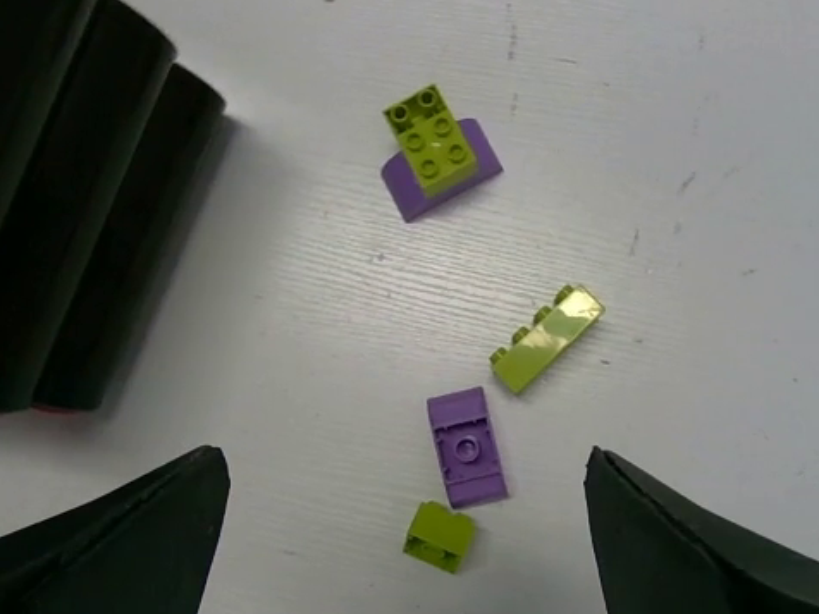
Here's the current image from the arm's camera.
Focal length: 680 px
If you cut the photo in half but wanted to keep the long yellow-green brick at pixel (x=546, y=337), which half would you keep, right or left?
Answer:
Right
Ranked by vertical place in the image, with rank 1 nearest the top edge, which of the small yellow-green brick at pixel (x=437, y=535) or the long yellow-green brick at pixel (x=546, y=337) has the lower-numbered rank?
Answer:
The long yellow-green brick
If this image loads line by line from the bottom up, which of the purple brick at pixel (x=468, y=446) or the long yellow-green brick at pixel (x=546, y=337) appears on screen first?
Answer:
The purple brick
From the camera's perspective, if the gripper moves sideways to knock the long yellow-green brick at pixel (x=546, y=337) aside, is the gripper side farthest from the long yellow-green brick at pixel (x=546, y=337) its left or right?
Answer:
Left
